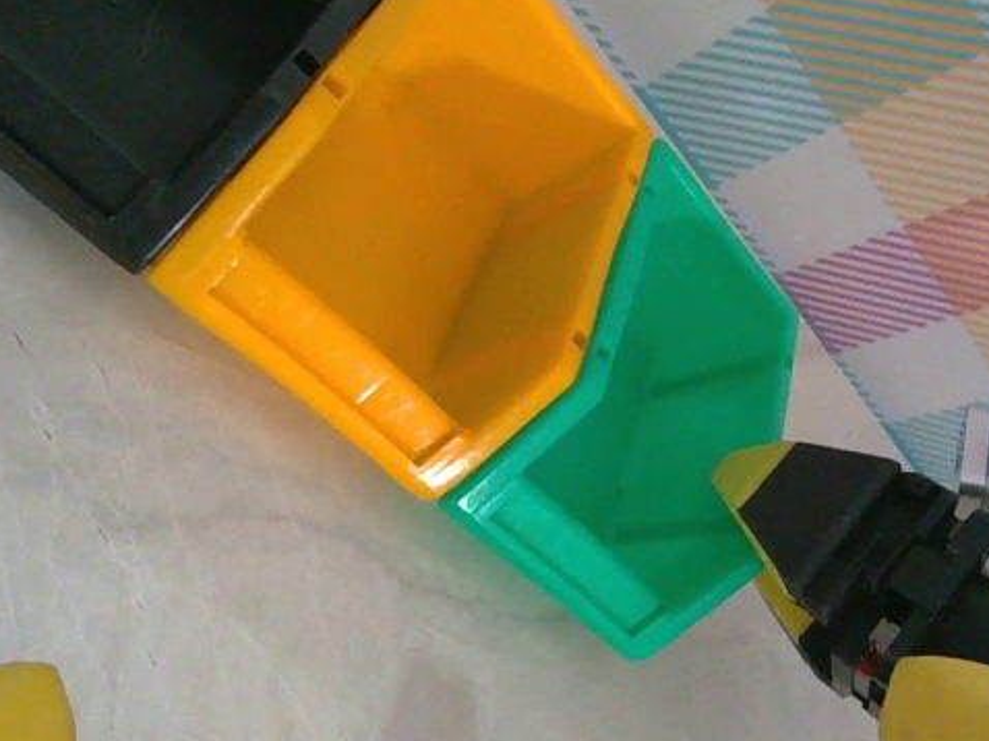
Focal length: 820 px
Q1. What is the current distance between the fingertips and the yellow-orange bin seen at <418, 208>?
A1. Approx. 11.3 inches.

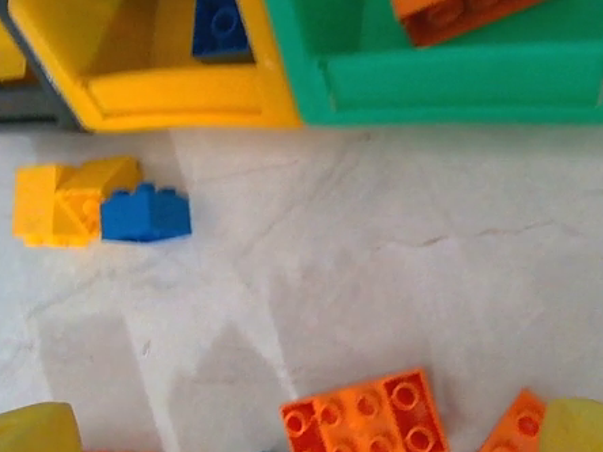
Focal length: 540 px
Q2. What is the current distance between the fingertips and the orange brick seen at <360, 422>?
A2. Approx. 4.8 inches.

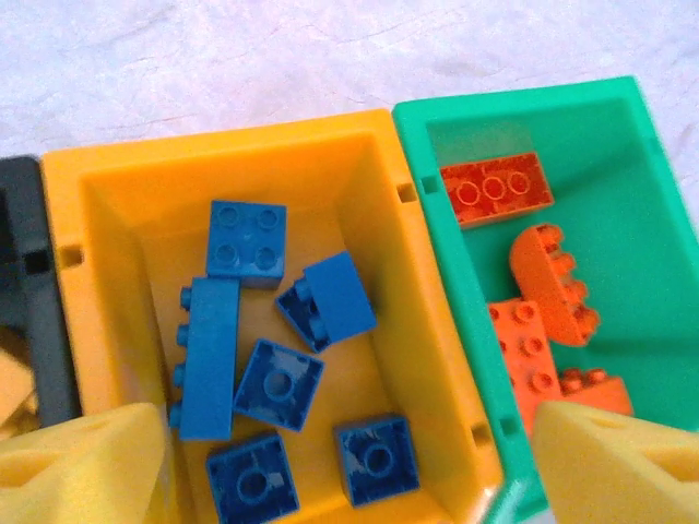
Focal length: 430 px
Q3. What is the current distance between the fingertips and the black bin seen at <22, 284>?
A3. Approx. 4.1 inches.

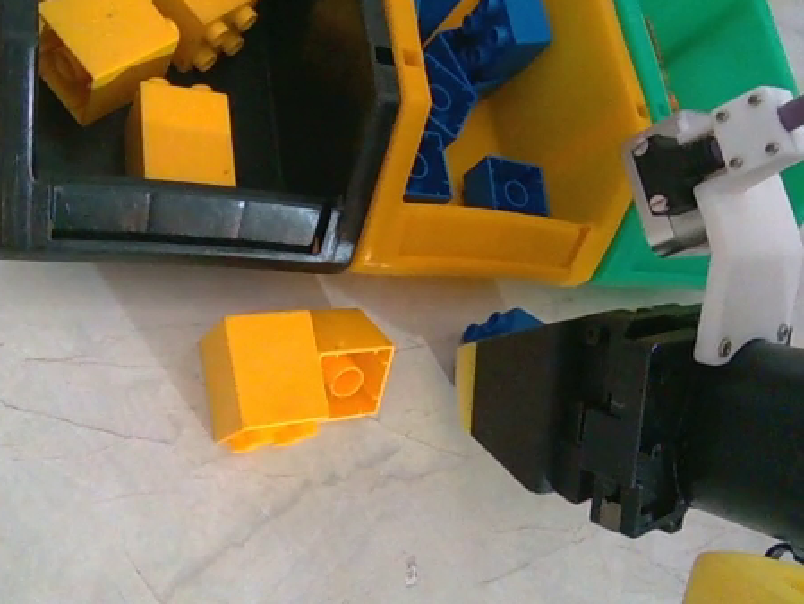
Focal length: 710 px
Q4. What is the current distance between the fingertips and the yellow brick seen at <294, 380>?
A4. Approx. 5.7 inches.

